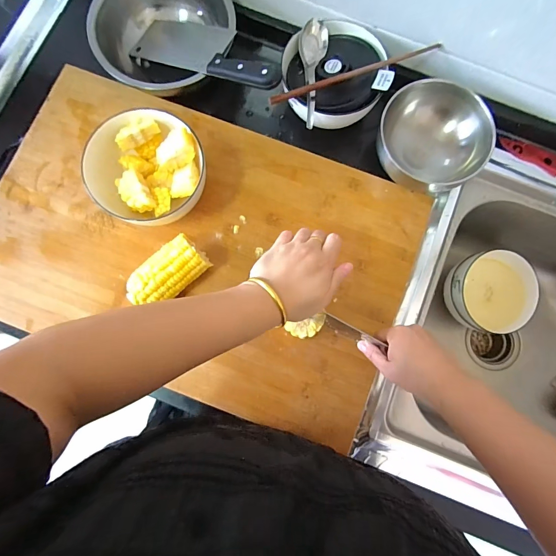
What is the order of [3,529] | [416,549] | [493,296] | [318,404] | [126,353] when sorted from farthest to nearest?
[493,296] → [318,404] → [126,353] → [416,549] → [3,529]

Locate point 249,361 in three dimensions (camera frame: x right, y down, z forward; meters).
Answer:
(-0.039, 0.113, 0.454)

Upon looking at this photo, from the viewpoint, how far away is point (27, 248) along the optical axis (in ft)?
1.570

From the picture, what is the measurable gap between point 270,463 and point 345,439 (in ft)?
1.008

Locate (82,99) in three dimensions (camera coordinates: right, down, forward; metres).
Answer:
(-0.298, -0.272, 0.514)

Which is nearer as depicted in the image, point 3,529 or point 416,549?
point 3,529

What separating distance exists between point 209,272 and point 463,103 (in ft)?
1.344

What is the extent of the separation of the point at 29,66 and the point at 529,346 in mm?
1036

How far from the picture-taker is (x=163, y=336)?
0.266 meters

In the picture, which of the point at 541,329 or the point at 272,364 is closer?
the point at 272,364

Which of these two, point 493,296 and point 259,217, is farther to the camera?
point 493,296

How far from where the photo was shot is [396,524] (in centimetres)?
15.6

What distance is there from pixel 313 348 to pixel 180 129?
1.081 ft

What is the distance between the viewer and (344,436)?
1.437ft

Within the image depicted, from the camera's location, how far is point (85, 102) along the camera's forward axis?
1.682 feet

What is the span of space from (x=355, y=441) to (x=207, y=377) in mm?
219

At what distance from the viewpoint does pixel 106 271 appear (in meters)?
0.475

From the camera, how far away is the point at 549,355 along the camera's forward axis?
649 mm

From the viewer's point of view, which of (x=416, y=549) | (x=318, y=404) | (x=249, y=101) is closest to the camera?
(x=416, y=549)

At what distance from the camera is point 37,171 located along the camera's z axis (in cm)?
49.8

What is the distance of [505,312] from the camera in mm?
602

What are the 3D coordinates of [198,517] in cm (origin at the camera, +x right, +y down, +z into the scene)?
(-3.2, 9.7, 13.6)

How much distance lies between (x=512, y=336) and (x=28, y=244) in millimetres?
859
